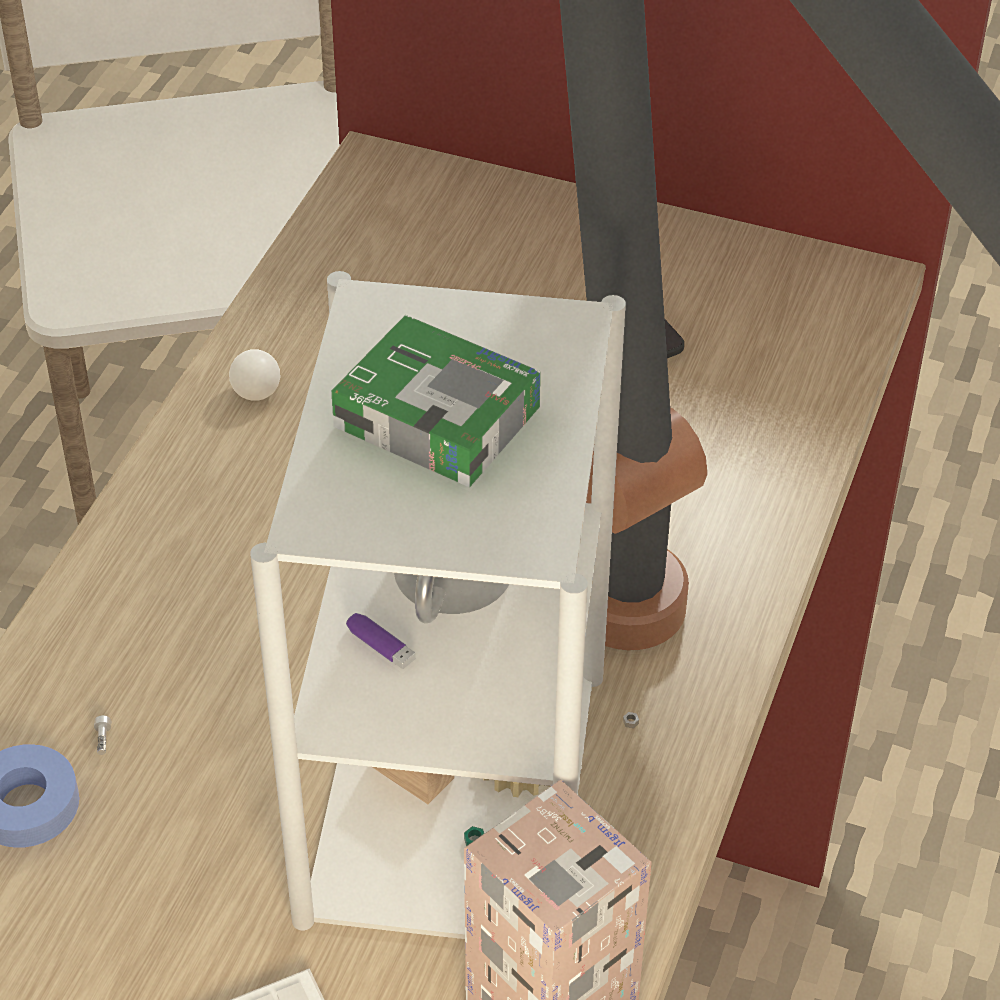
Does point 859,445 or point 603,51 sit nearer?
point 603,51

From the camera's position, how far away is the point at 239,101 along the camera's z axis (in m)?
2.77

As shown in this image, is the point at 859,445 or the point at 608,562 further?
the point at 859,445

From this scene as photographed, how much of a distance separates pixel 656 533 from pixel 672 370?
292 millimetres

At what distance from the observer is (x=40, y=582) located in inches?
63.13

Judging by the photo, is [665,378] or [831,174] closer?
[665,378]

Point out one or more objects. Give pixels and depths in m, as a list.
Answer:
- plug (380, 640): 1.325 m

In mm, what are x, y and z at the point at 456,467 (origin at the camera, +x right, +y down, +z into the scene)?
(-23, -17, 1184)

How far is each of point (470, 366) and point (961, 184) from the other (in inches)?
11.58

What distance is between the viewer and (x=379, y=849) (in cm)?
143.8

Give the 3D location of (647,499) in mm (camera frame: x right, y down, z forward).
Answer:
(97, 0, 1456)

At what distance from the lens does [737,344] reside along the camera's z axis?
5.855 feet

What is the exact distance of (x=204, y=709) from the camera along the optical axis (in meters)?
1.52

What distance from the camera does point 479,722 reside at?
1.29 m

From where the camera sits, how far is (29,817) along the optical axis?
1.44m

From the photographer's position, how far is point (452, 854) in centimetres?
143.5

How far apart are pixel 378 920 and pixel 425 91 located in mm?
806

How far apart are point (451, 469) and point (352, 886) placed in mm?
357
